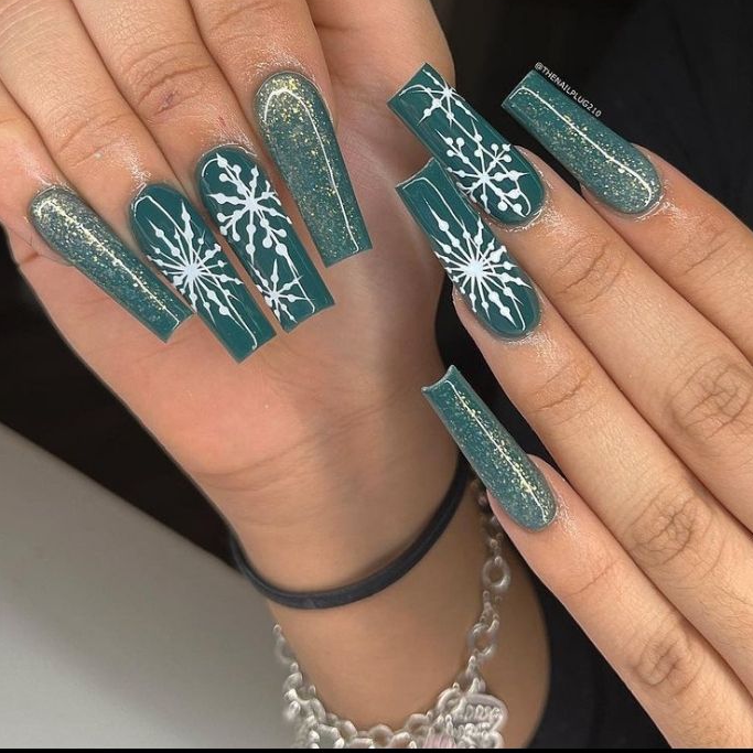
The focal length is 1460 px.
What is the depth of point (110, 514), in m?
0.47
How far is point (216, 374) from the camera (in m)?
0.33
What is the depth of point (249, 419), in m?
0.34
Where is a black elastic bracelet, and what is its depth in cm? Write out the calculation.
Pixel: (372, 578)
Opposite edges: (266, 598), (458, 507)
Span in pixels = √((458 − 266)² + (598 − 507)²) = 212 px
Actual span ≈ 5.2 cm
Depth = focal length × actual span / span in pixels = 1460 × 5.2 / 212 = 35.8 cm
